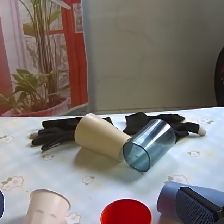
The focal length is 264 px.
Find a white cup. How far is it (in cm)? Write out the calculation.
Location: (46, 216)
Opposite edges: (26, 213), (62, 221)
Apparent size = sqrt((62 - 26)**2 + (221 - 213)**2) = 37 px
Physical size ~ 5.3 cm
Distance from the camera = focal length * physical size / apparent size = 264 * 5.3 / 37 = 37.8 cm
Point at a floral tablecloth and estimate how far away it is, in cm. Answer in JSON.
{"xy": [88, 163], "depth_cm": 51.9}
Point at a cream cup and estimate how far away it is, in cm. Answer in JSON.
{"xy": [98, 136], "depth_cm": 51.4}
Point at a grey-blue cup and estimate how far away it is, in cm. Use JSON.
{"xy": [167, 199], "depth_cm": 36.3}
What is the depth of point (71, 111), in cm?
134.5
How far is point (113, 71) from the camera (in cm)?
156.0
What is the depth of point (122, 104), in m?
1.671
